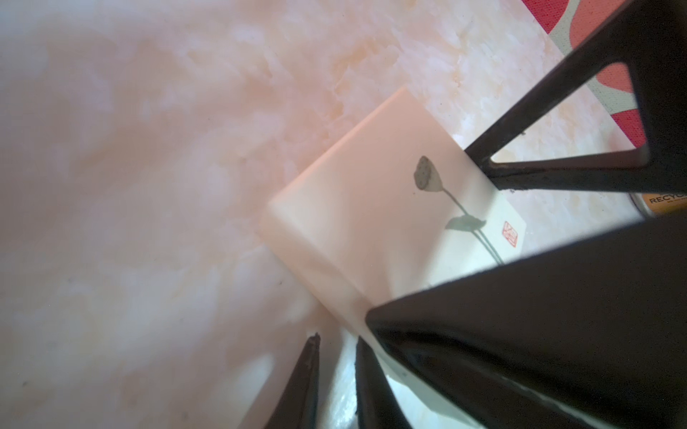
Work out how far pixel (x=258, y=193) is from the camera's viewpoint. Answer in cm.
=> 11.1 cm
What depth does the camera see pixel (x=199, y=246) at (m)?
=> 0.096 m
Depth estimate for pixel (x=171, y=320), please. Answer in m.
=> 0.086 m
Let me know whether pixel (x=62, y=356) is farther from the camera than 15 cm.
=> No
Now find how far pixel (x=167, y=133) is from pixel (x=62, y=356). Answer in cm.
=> 8.0 cm
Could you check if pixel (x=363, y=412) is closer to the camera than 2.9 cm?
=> No
